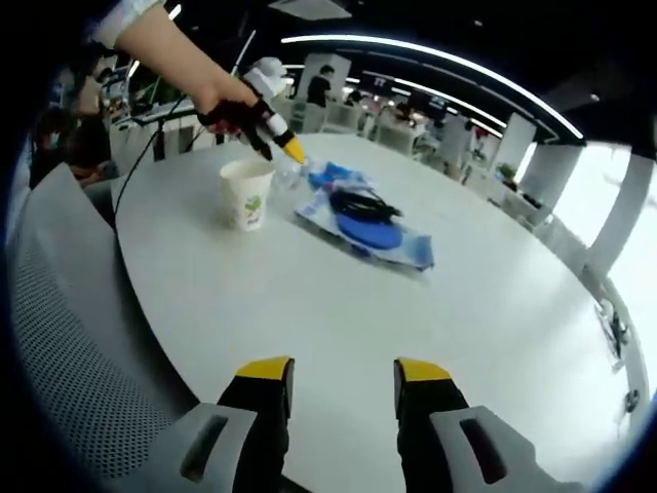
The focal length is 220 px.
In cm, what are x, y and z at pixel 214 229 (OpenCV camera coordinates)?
(-17.1, -3.7, 26.1)

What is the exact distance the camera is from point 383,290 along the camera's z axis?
256 millimetres

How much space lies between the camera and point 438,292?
0.277 meters

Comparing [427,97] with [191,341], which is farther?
[427,97]

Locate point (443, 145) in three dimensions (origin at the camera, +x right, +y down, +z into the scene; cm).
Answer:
(132.7, -140.8, 226.7)

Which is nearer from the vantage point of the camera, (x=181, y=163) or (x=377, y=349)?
(x=377, y=349)

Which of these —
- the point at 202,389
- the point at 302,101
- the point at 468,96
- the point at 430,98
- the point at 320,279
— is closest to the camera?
the point at 202,389

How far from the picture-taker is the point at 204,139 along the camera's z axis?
142.6 centimetres

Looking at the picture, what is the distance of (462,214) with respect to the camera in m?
0.568

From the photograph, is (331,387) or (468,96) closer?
(331,387)

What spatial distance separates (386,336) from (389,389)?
57 mm

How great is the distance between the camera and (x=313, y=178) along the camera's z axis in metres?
0.426

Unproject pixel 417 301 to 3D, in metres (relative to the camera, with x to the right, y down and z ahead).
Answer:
(0.097, 0.056, 0.255)

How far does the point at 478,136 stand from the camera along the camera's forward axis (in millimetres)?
3921

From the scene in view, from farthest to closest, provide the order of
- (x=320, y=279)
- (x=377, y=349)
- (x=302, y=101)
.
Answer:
1. (x=302, y=101)
2. (x=320, y=279)
3. (x=377, y=349)

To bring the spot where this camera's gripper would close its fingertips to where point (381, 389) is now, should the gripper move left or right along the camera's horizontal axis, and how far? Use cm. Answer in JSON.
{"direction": "right", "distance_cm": 2.6}

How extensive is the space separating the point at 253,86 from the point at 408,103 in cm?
325.3

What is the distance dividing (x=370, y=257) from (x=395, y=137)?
2.379 metres

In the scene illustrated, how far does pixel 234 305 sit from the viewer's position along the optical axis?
19.0 cm

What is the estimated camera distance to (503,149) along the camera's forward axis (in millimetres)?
3705

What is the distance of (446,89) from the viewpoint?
369.6cm

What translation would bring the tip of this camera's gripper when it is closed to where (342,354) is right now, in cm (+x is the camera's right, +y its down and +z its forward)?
(-0.8, 3.3, 5.4)

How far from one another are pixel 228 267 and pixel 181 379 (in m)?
0.134

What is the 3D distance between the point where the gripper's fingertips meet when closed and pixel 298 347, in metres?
0.073

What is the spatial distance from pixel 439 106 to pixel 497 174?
139.0 centimetres

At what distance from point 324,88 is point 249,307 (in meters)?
3.493

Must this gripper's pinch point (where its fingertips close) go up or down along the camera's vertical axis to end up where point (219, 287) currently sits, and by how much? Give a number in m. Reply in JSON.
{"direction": "up", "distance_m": 0.024}
